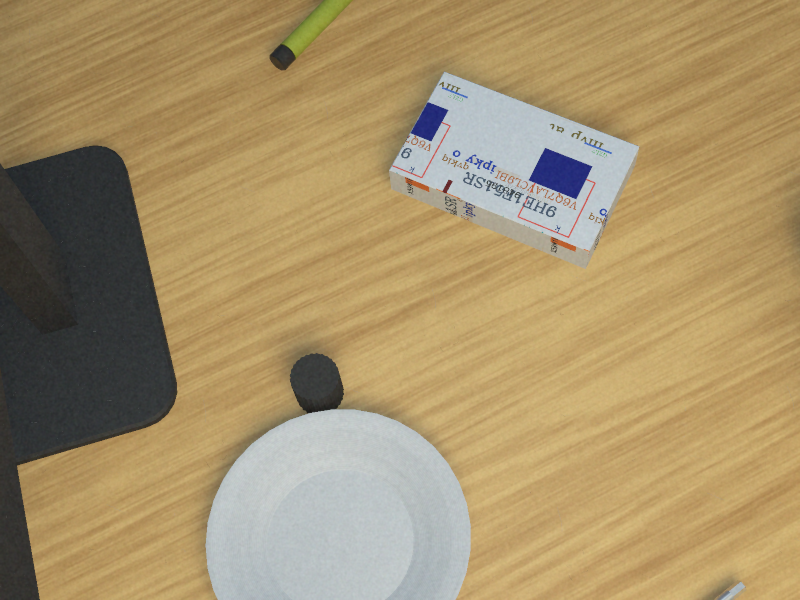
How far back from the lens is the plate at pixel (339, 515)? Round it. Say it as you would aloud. Seventy-nine centimetres
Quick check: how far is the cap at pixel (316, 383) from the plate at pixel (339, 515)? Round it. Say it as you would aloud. Eight centimetres
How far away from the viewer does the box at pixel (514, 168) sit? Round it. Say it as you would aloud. Eighty-five centimetres
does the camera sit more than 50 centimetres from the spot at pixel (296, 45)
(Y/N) Y
